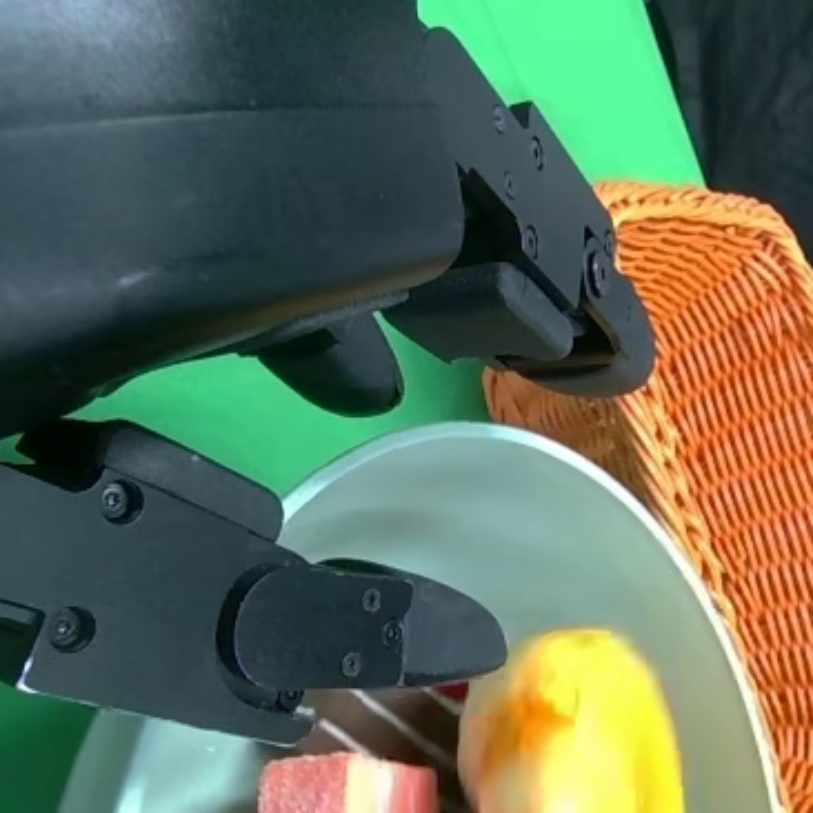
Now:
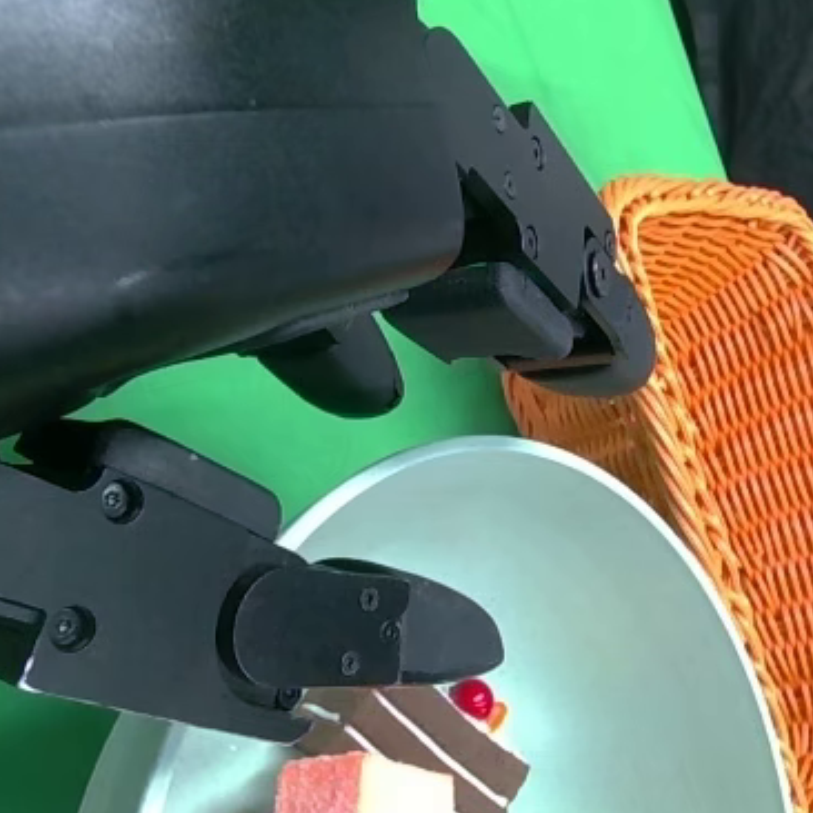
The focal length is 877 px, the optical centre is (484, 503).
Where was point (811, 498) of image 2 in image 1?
[793, 502]
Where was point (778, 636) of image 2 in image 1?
[762, 640]
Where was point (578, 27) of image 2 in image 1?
[558, 40]
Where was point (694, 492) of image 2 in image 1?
[674, 492]
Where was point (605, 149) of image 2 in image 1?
[585, 160]
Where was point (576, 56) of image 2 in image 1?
[556, 68]
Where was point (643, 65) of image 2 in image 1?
[622, 77]
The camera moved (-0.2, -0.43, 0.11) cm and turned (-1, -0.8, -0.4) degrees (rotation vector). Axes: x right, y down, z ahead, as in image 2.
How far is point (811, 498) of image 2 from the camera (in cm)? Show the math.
Same point in image 1: (793, 502)
Lens distortion: small
Without the rotation = (793, 502) rotated by (1, 0.8, 0.4) degrees = (807, 489)
Disparity in y = 489 - 498 = -9 px, too small to triangulate
Depth by eye ≈ 42.4 cm
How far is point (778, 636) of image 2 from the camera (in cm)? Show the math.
Same point in image 1: (762, 640)
Lens distortion: small
Without the rotation = (762, 640) rotated by (1, 0.8, 0.4) degrees = (774, 627)
Disparity in y = 627 - 636 = -9 px, too small to triangulate
Depth by eye ≈ 43.1 cm
